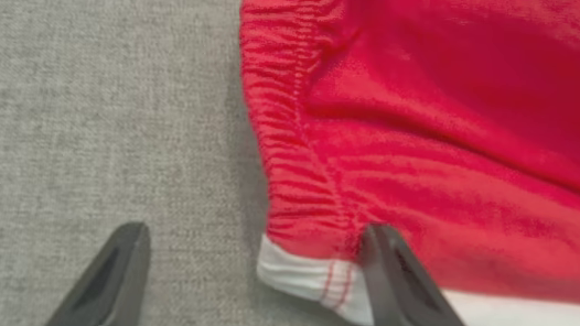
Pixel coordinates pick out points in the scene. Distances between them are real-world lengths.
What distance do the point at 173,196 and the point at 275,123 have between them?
29 millimetres

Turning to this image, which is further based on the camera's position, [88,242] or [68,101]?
[68,101]

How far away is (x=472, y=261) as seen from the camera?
0.403 ft

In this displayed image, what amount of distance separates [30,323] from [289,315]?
5.2 centimetres

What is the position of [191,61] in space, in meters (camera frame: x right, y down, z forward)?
(-0.027, -0.028, 0.150)

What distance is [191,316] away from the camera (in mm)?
106

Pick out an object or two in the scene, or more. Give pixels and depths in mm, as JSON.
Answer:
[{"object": "gathered waistband", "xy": [294, 106], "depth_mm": 130}]

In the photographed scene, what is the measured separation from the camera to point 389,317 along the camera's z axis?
8.6cm

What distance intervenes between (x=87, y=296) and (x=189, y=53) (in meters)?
0.09

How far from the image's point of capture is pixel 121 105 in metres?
0.14

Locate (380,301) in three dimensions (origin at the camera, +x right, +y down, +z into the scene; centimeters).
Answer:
(1.5, 2.3, 9.0)

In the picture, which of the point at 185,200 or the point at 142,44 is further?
the point at 142,44

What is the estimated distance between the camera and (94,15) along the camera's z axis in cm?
15.4

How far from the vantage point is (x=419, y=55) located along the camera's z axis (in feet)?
0.47

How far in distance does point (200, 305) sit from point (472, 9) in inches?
3.71

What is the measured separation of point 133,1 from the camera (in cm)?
16.1

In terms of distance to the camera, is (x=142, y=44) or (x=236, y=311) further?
(x=142, y=44)

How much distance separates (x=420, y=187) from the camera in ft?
0.42
